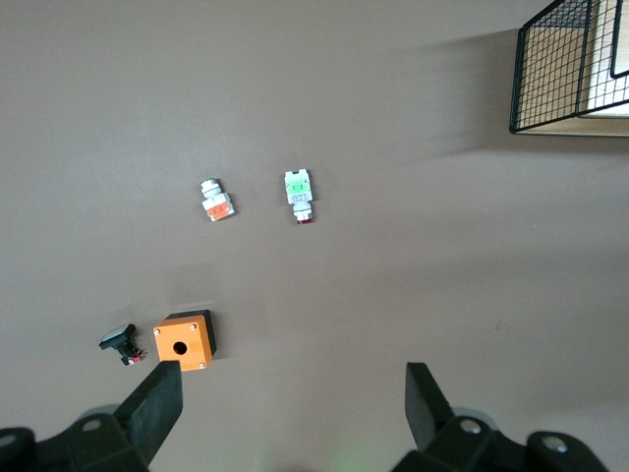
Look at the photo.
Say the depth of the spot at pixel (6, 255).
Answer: 0.63 metres.
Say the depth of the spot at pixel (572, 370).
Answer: 0.66 metres.
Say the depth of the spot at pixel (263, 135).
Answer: 0.60 metres.
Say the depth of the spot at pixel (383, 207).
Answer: 0.62 metres.
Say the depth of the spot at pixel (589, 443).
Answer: 0.68 metres.
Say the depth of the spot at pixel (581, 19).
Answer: 0.49 metres.
